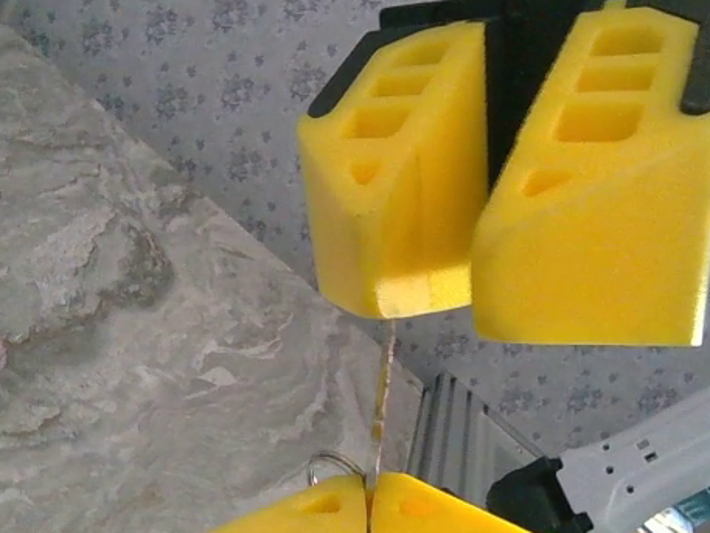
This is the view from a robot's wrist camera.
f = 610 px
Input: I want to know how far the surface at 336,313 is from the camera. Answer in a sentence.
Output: The surface at 336,313 appears at a camera distance of 721 millimetres.
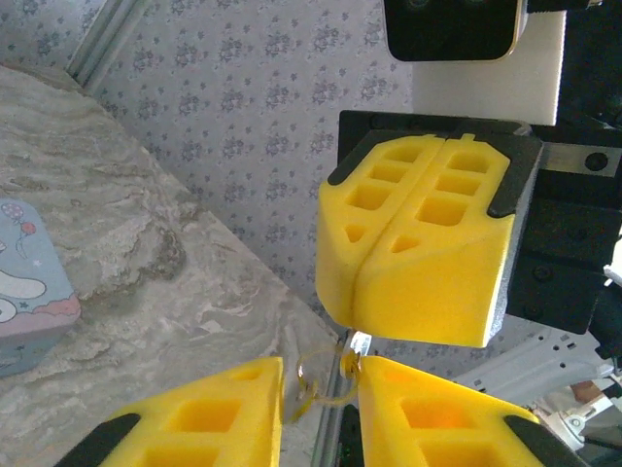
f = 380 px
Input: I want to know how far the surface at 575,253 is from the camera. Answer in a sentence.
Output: The surface at 575,253 appears at a camera distance of 125 millimetres.
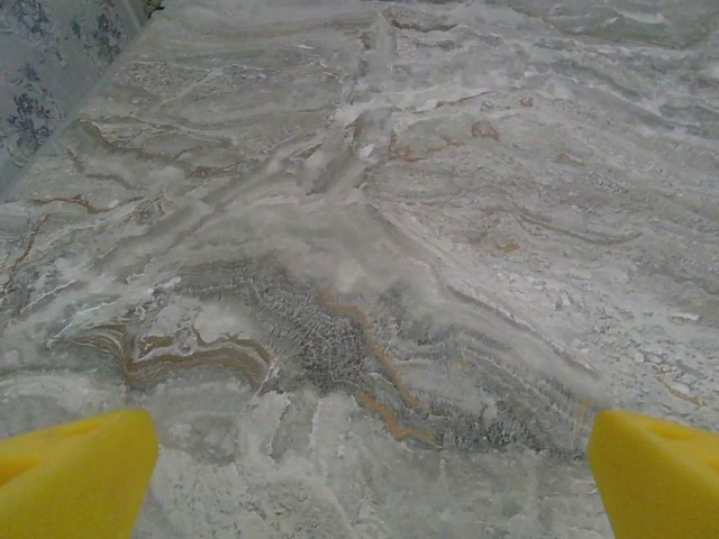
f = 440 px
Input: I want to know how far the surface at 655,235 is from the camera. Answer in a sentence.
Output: The surface at 655,235 appears at a camera distance of 179 millimetres.
